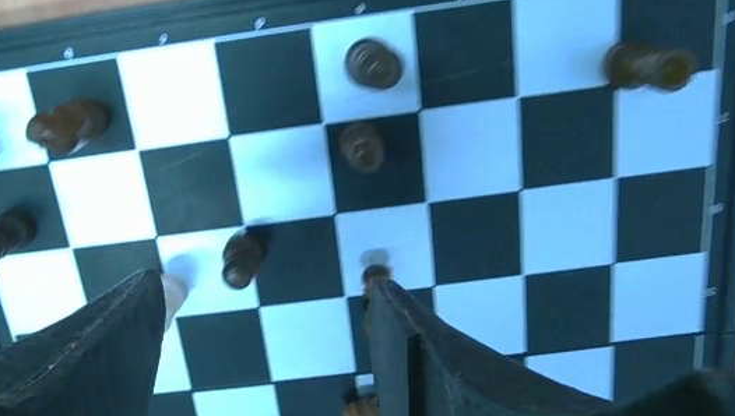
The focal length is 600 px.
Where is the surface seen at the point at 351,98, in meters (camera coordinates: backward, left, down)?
(-0.221, 0.007, -0.040)

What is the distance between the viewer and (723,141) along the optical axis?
24.1cm

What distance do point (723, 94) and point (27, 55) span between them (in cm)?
25.4

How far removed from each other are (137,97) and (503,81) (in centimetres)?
13.4

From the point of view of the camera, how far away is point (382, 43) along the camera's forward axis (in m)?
0.21

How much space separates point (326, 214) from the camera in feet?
0.77

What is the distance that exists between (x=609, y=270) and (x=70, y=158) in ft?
0.71

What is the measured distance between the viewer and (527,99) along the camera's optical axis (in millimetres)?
228

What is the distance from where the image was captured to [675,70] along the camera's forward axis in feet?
0.66

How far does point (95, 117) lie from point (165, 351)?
0.10m

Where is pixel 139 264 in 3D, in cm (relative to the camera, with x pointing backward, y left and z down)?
(-23.2, 9.2, 2.3)

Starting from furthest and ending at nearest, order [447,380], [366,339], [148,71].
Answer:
[366,339]
[148,71]
[447,380]

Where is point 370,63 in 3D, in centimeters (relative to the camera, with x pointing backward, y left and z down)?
(-19.6, 0.0, -4.7)

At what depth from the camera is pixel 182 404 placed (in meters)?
0.25

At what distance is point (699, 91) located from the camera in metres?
0.23

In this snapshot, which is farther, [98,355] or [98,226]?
[98,226]

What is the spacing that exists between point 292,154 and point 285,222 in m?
0.03

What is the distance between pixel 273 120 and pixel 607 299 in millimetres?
152

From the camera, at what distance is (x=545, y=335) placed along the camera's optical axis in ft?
0.85

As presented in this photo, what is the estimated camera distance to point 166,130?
8.57 inches

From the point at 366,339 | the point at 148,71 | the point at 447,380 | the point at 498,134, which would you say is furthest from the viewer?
the point at 366,339

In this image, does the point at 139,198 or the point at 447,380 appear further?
the point at 139,198

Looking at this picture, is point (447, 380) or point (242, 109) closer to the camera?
point (447, 380)
